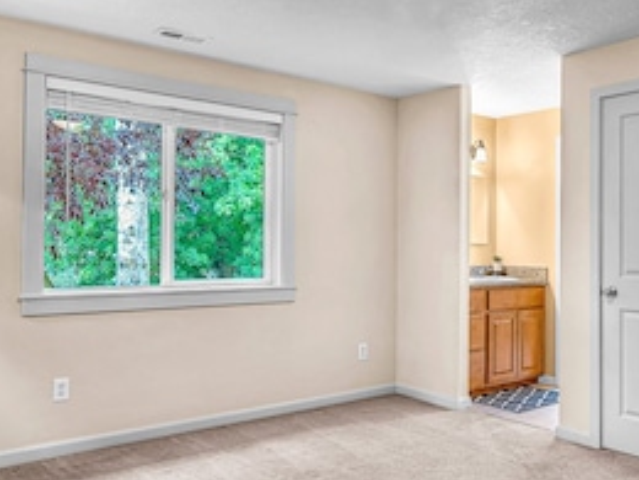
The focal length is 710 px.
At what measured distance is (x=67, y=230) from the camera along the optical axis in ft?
13.6

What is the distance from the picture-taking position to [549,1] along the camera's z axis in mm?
3341

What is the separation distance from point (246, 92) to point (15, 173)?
154 centimetres

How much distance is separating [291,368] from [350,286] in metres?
0.76

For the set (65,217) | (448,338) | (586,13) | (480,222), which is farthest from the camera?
(480,222)

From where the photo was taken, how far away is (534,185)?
6129 millimetres

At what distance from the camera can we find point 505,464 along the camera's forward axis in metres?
3.77

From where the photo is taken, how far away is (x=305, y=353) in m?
5.04

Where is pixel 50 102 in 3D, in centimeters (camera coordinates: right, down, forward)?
(-147, -76, 405)

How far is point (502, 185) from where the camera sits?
6.42m

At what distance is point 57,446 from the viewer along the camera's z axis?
13.1 ft

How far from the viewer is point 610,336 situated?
3.96 m

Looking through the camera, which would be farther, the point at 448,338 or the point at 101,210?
the point at 448,338

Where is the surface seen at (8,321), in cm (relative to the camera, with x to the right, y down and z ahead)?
(-161, 43, 386)

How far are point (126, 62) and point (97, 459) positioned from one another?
2.25m

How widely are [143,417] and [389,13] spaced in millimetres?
2705

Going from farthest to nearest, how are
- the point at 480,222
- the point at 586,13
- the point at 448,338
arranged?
the point at 480,222 > the point at 448,338 > the point at 586,13

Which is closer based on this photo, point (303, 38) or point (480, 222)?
point (303, 38)

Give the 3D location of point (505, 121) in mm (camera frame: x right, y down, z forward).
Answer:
(1722, -1083, 6417)

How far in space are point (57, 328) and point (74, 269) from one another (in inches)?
14.0

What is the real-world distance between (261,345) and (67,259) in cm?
137

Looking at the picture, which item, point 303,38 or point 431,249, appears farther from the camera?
point 431,249

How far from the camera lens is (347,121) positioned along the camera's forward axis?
527 cm
